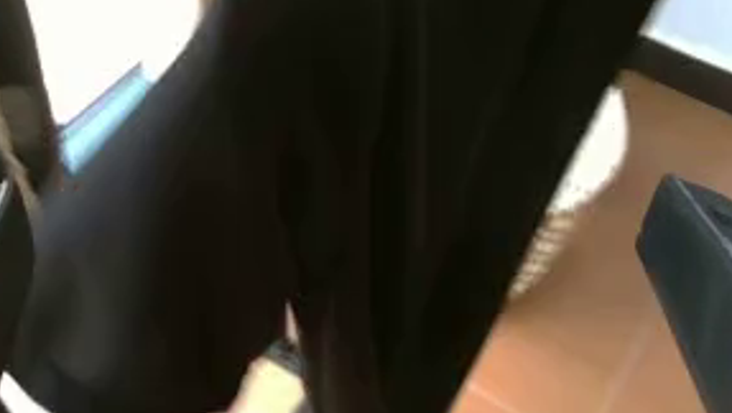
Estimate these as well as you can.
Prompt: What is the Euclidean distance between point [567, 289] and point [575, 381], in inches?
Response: That's roughly 7.2 inches.

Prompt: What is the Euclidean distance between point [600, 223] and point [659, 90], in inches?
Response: That's roughly 16.3 inches.

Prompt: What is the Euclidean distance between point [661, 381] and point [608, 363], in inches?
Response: That's roughly 3.4 inches.

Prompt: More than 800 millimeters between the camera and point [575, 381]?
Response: yes

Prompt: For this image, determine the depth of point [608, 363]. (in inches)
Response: Close to 55.4 inches.

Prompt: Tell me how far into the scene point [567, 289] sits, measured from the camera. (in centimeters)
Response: I'd say 150.2 centimeters.

